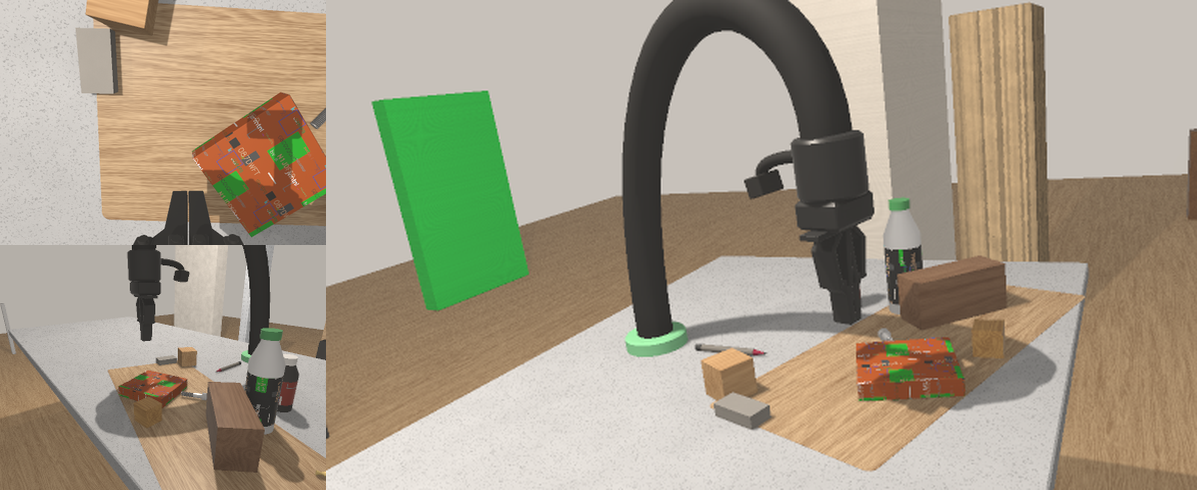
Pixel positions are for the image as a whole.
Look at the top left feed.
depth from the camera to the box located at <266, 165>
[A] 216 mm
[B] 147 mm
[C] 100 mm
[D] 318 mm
A
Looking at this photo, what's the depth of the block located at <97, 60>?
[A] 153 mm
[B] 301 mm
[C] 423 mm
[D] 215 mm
D
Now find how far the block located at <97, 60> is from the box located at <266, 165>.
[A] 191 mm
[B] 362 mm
A
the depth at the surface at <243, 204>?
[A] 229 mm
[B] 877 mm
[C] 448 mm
A
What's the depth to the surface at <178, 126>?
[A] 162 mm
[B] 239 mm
B
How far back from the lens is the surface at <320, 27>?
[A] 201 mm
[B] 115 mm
A
